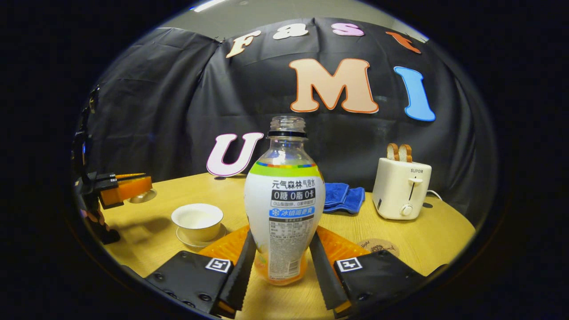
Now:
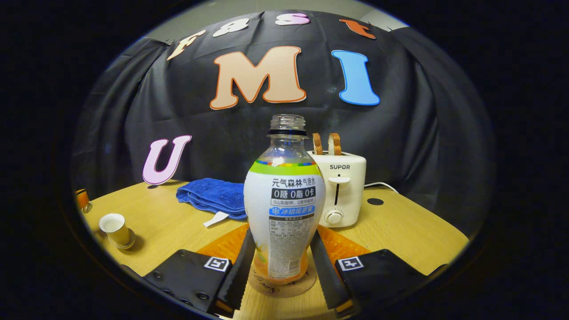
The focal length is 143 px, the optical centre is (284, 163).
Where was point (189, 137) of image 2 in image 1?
[261, 134]
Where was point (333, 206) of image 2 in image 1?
[407, 201]
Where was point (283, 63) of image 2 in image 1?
[356, 76]
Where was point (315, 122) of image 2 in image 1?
[385, 132]
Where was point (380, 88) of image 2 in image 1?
[435, 106]
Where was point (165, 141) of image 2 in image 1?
[234, 136]
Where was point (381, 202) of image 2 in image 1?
[431, 205]
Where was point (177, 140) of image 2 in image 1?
[248, 136]
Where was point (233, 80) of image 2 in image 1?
[312, 86]
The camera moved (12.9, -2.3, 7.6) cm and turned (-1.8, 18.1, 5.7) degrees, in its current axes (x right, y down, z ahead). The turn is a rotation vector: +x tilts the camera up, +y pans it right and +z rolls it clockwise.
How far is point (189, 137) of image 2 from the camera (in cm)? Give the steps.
In image 1: (261, 134)
Lens distortion: too large to triangulate
Depth: about 60.6 cm
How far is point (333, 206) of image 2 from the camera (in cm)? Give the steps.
In image 1: (407, 201)
Lens distortion: too large to triangulate
Depth: about 25.8 cm
